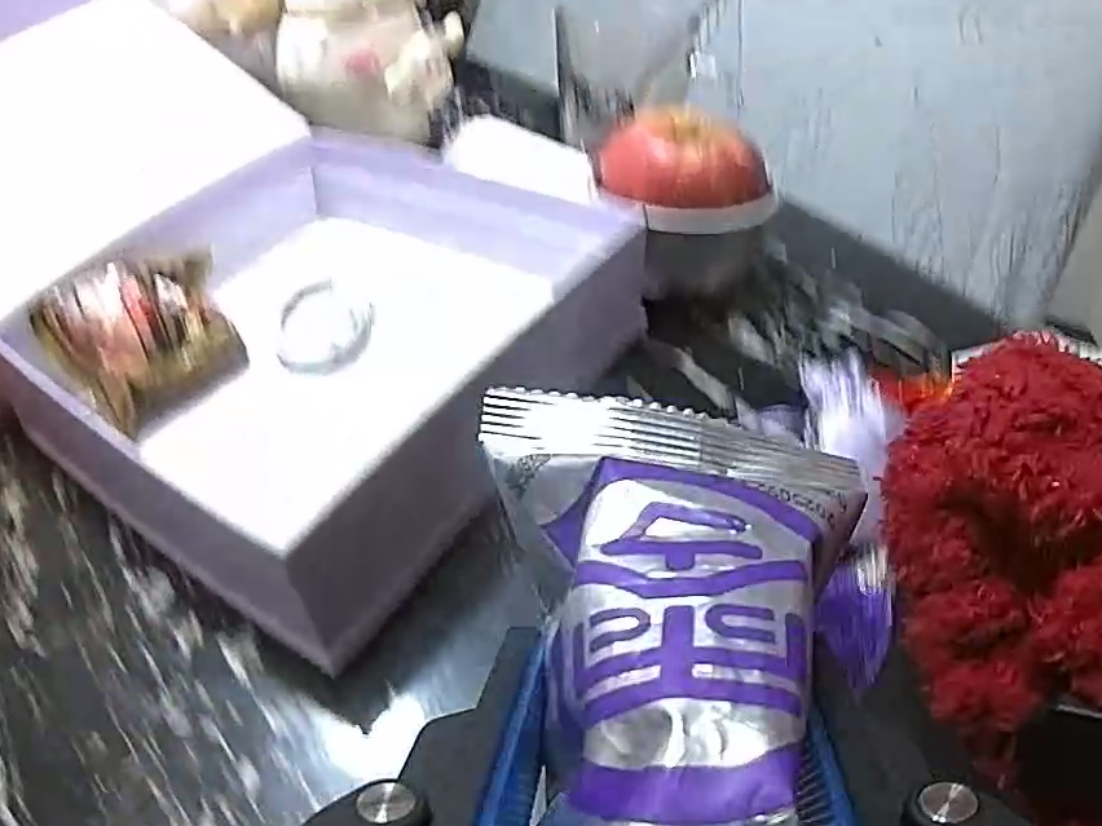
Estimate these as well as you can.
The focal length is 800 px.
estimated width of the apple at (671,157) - 76 millimetres
